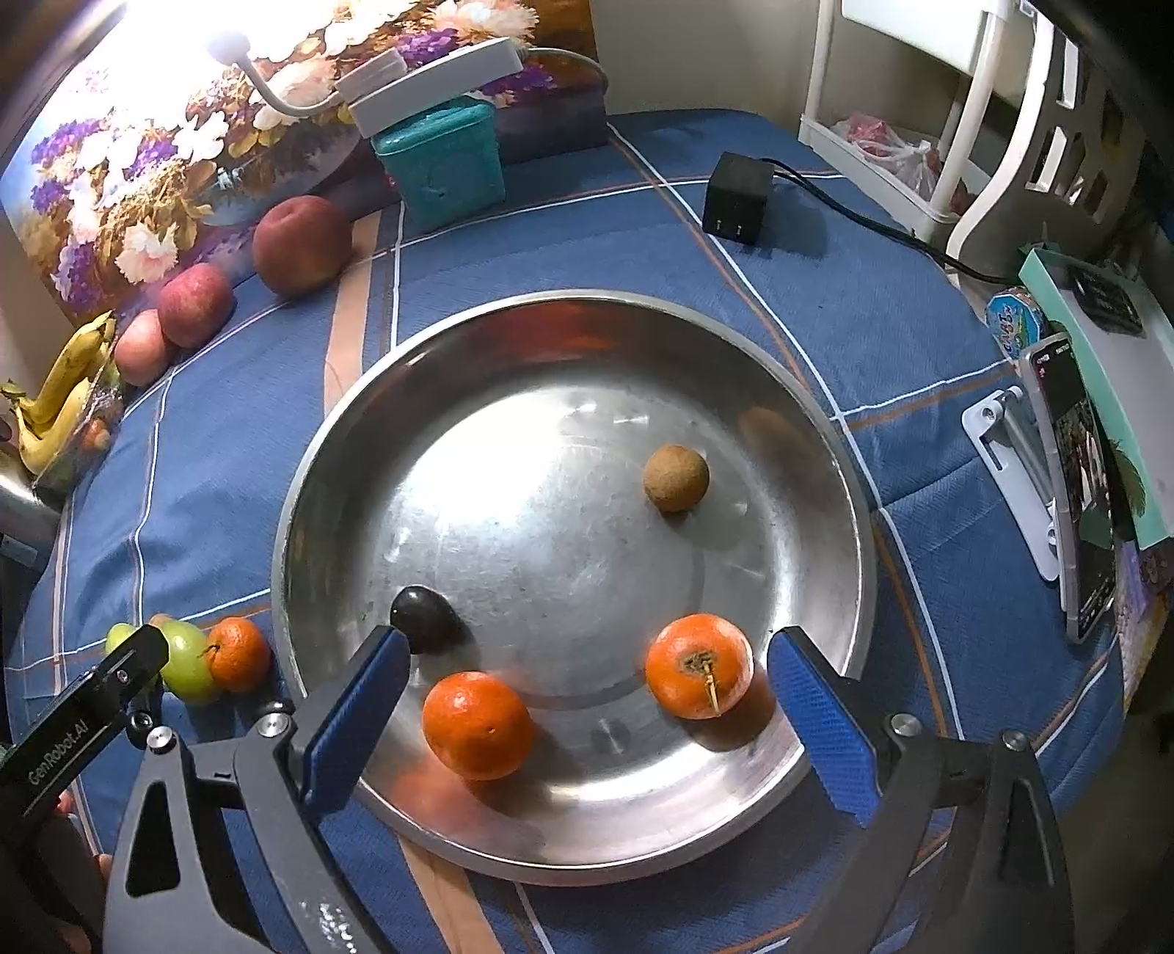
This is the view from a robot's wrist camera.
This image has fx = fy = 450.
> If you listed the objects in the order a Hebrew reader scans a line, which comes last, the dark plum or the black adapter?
the dark plum
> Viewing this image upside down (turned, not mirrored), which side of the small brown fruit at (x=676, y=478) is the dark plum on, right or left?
right
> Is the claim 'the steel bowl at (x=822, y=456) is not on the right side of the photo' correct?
no
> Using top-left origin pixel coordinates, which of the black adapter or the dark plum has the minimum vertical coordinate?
the black adapter
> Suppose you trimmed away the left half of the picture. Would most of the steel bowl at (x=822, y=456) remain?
yes
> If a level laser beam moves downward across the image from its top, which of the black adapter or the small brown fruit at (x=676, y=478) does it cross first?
the black adapter
